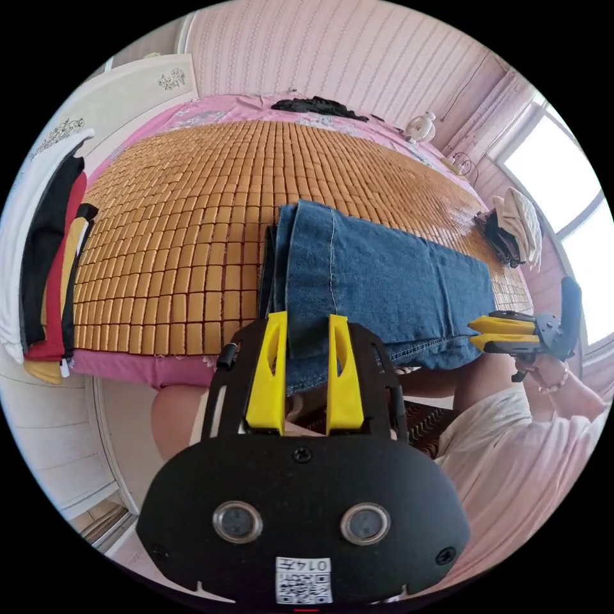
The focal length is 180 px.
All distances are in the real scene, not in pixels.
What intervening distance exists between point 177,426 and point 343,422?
0.241 metres

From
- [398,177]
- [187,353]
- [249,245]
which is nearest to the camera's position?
[187,353]

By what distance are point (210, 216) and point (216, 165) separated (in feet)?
0.707

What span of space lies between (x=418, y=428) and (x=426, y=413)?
6.7 cm

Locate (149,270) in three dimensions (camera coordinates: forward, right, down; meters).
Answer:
(0.219, -0.260, -0.070)

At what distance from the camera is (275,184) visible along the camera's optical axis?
0.331 meters

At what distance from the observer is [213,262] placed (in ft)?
0.796

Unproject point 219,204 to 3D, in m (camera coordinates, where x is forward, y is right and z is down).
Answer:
(0.276, -0.168, -0.202)

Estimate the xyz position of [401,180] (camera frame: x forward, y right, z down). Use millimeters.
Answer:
(497, 335, -483)

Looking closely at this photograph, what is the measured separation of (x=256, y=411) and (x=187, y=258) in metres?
0.273

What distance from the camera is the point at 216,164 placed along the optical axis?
0.325 m

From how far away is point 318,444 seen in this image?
1.91 inches

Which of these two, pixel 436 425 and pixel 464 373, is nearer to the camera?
pixel 436 425

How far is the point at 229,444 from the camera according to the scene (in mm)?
46

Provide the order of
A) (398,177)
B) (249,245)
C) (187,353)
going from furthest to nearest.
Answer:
1. (398,177)
2. (249,245)
3. (187,353)

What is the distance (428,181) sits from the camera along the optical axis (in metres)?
0.578

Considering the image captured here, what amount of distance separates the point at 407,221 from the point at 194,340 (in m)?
0.526

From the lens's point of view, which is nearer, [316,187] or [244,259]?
[244,259]

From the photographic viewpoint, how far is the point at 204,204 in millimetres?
271

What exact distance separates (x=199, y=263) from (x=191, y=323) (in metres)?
0.091

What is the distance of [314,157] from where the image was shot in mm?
406

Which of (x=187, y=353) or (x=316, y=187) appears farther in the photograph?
(x=316, y=187)

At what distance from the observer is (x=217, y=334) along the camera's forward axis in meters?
0.216
